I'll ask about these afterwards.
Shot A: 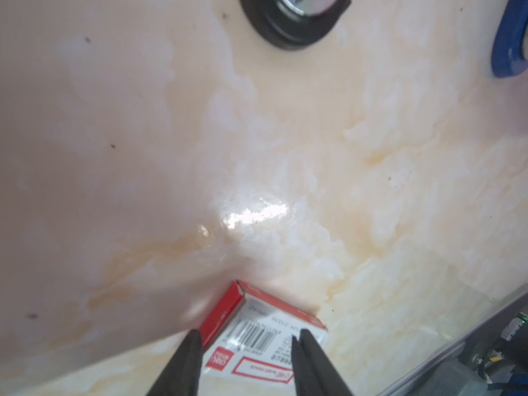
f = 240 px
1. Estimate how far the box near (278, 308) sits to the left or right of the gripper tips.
1.5 cm to the right.
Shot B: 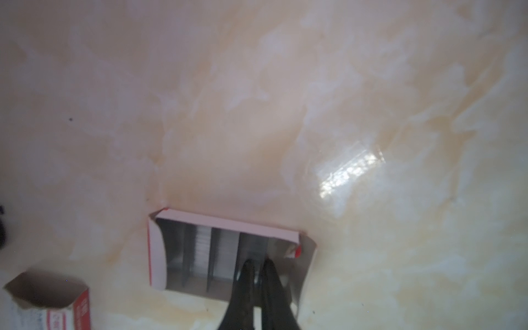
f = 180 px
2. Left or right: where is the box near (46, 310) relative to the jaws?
Left.
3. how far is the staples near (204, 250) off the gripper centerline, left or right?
2.7 cm to the left.
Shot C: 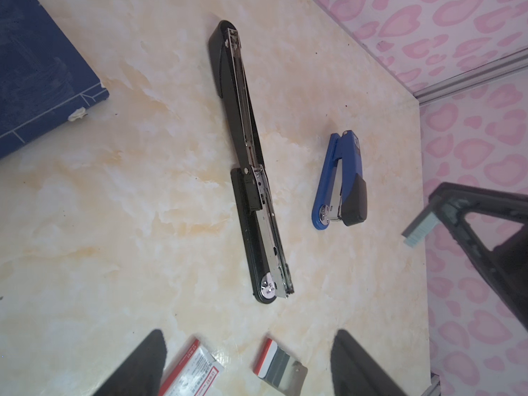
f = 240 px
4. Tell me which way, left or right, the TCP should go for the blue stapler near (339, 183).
Right.
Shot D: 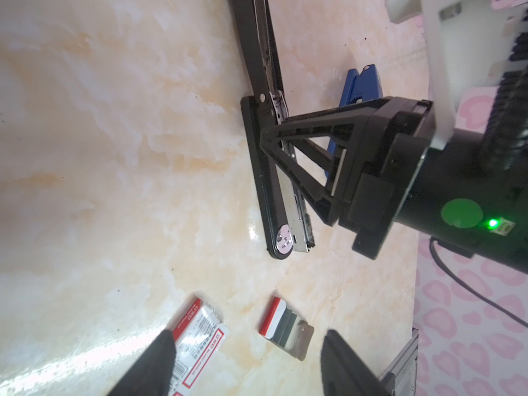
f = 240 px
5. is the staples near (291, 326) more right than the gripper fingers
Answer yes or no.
Yes.
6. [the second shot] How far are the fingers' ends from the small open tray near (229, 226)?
Approximately 2.7 cm.
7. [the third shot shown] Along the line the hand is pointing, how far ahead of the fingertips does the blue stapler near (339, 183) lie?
Approximately 27.7 cm.
